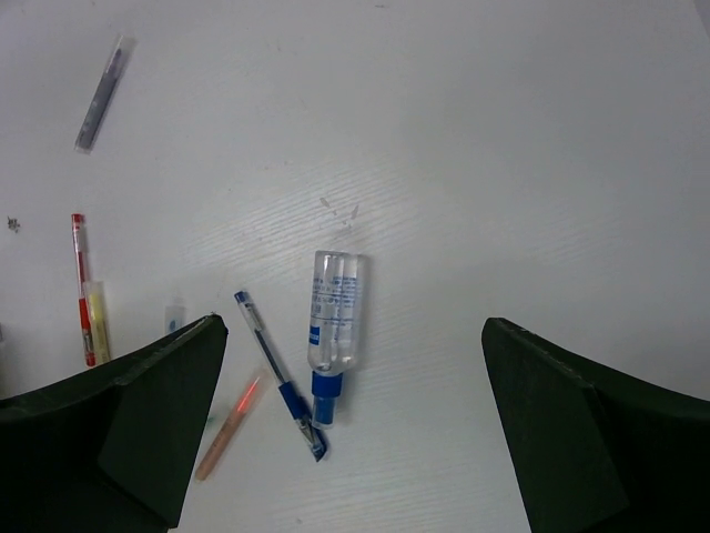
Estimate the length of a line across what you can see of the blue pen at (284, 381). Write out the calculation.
Actual span ≈ 14.7 cm
Endpoints: (237, 292), (323, 455)
Span in the image = √((323 − 237)² + (455 − 292)²) = 184 px
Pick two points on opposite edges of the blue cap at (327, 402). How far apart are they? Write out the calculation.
Actual span ≈ 3.7 cm
Endpoints: (327, 376), (327, 425)
Span in the image = 425 − 376 = 49 px
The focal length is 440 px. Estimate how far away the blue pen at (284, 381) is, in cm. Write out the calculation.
Depth = focal length × actual span ÷ span in the image = 440 × 14.7 ÷ 184 = 35.2 cm
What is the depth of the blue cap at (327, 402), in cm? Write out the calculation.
Depth = focal length × actual span ÷ span in the image = 440 × 3.7 ÷ 49 = 33.2 cm
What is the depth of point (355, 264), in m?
0.321
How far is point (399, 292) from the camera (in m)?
0.323
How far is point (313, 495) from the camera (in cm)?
34.6
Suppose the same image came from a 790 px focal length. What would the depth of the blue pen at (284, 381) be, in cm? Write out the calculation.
Depth = focal length × actual span ÷ span in the image = 790 × 14.7 ÷ 184 = 63.1 cm
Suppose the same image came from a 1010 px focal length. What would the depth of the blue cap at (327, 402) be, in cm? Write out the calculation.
Depth = focal length × actual span ÷ span in the image = 1010 × 3.7 ÷ 49 = 76.3 cm
